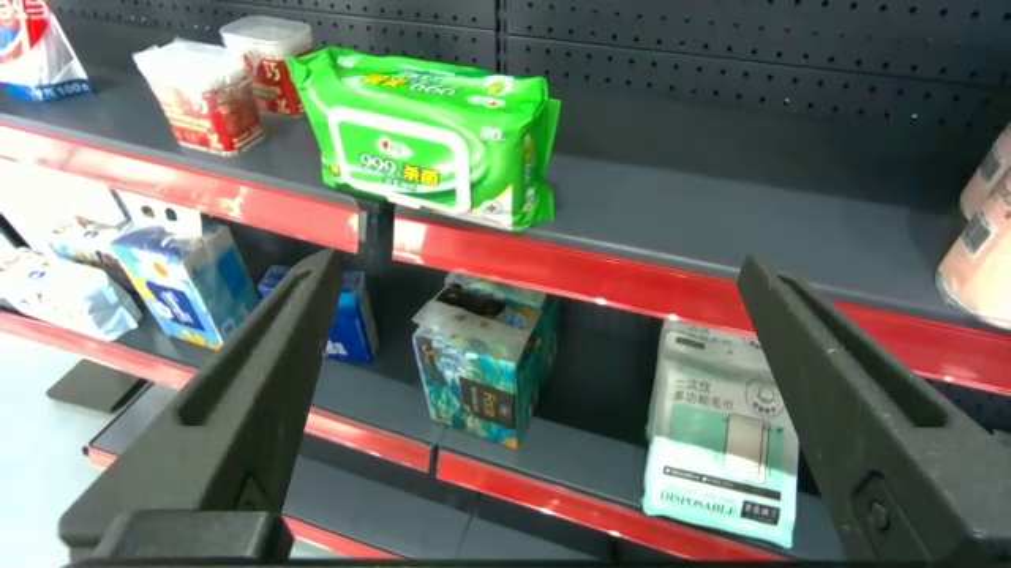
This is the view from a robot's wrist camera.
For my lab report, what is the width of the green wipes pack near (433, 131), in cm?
11.1 cm
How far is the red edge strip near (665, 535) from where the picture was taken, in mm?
640 mm
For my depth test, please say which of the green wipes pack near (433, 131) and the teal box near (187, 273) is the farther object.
The teal box
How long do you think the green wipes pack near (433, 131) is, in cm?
18.3 cm
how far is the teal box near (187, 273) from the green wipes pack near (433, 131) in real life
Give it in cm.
54.1 cm
